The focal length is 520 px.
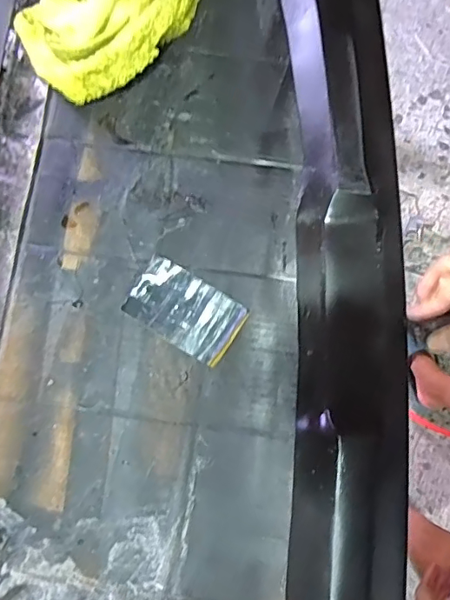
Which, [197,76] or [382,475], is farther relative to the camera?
[197,76]

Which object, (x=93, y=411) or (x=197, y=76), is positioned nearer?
(x=93, y=411)

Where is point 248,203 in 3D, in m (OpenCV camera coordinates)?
(0.025, -0.102, 0.548)

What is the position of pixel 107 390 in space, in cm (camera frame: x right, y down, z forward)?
(-11.7, 9.0, 52.0)

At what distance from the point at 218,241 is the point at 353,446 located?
9.59 inches

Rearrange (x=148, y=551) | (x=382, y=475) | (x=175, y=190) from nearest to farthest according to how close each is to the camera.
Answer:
(x=382, y=475), (x=148, y=551), (x=175, y=190)

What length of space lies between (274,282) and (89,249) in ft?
0.645

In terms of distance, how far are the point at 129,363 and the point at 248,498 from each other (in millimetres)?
176

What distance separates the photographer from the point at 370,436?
1.465ft

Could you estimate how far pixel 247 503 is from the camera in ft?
1.610

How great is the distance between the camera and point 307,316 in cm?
48.9

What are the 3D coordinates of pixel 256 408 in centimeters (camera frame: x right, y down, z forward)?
(3.2, 10.7, 50.8)

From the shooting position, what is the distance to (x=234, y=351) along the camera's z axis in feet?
1.704

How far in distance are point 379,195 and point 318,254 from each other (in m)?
0.082

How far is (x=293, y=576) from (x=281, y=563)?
0.122 feet

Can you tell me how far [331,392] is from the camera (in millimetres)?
466

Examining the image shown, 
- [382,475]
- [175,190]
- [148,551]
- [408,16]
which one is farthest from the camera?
[408,16]

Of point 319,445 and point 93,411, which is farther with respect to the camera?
point 93,411

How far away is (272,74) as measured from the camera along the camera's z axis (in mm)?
572

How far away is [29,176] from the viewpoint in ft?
1.917

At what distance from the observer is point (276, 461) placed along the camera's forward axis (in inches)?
19.62

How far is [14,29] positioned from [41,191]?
0.632 ft

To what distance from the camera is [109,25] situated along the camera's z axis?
53.1cm
